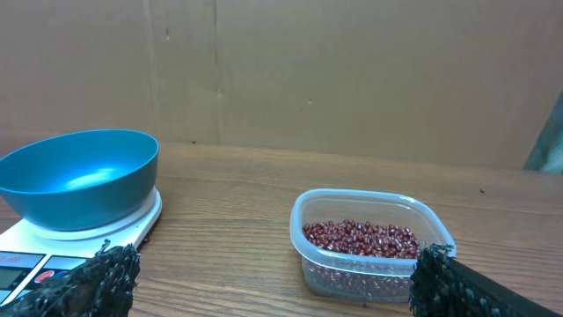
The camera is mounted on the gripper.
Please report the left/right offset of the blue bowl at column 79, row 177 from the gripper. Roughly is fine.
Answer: Left: 28 cm.
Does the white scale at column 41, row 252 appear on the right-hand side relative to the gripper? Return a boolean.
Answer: False
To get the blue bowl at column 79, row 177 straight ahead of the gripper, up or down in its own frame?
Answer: Down.
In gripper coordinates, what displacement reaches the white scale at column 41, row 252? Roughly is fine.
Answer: Left: 26 cm, down: 15 cm, forward: 16 cm.
